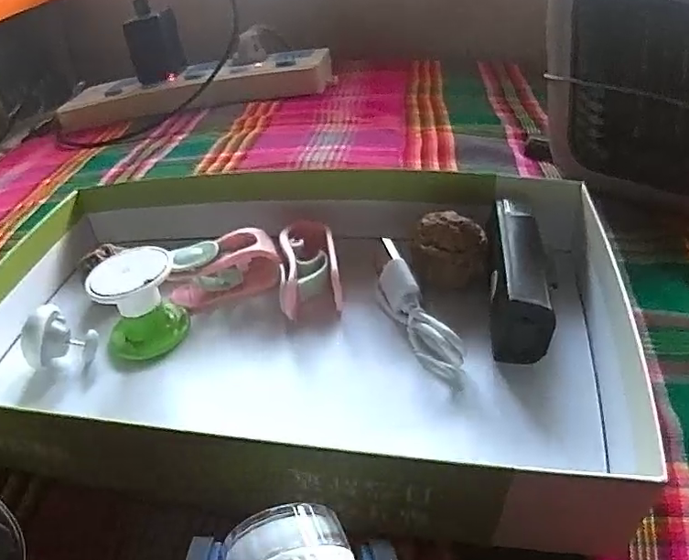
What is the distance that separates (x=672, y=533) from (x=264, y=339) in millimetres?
154

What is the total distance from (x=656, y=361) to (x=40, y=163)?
0.466m

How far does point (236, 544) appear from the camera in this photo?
0.335 feet

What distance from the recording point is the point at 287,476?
0.127 metres

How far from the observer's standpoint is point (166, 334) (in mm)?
206

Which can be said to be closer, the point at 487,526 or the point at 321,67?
the point at 487,526

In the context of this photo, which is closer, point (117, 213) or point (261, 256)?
point (261, 256)

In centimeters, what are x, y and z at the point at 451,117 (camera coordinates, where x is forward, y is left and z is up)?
(39.4, -7.8, 12.0)

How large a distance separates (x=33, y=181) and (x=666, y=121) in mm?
425

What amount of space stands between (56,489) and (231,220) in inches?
5.75

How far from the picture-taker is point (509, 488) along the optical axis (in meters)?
0.116

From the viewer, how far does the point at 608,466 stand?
148 mm

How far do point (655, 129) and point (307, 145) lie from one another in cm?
20.9

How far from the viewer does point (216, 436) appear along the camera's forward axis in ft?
0.403

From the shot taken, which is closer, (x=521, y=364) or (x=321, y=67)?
(x=521, y=364)

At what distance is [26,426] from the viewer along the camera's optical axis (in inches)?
5.53

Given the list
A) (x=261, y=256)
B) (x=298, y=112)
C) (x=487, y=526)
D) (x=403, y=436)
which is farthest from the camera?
(x=298, y=112)

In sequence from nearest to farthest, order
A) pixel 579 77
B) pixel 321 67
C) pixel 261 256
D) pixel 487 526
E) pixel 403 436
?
1. pixel 487 526
2. pixel 403 436
3. pixel 261 256
4. pixel 579 77
5. pixel 321 67

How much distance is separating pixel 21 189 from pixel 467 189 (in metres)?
0.337

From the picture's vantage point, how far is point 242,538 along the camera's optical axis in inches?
4.03

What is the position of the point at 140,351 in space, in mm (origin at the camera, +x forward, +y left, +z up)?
(201, 77, -25)

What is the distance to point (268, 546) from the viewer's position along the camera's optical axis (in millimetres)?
99

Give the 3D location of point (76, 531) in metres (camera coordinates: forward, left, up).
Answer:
(0.145, 0.082, -0.074)
